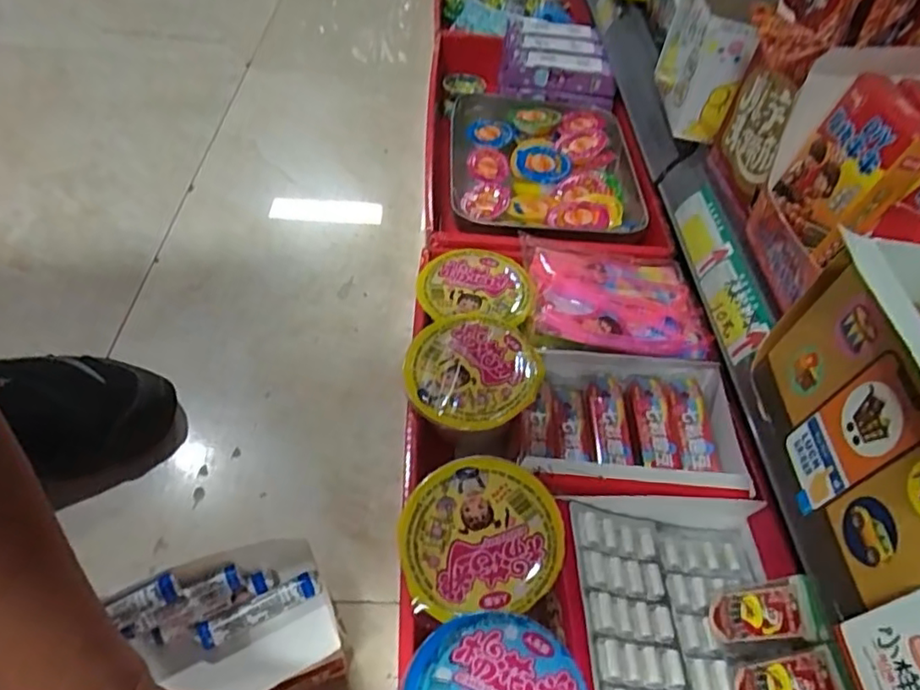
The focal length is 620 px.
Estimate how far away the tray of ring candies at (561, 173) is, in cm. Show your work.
Endpoints: (450, 157), (635, 173)
Physical size ≈ 21.0 cm
Size in the image = √((635 − 450)² + (173 − 157)²) = 186 px
Distance from the camera = focal length × physical size ÷ size in the image = 620 × 21.0 ÷ 186 = 70.0 cm
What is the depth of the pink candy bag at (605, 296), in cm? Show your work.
Endpoints: (534, 307), (712, 340)
Physical size ≈ 14.7 cm
Size in the image = √((712 − 534)² + (340 − 307)²) = 181 px
Distance from the camera = focal length × physical size ÷ size in the image = 620 × 14.7 ÷ 181 = 50.4 cm
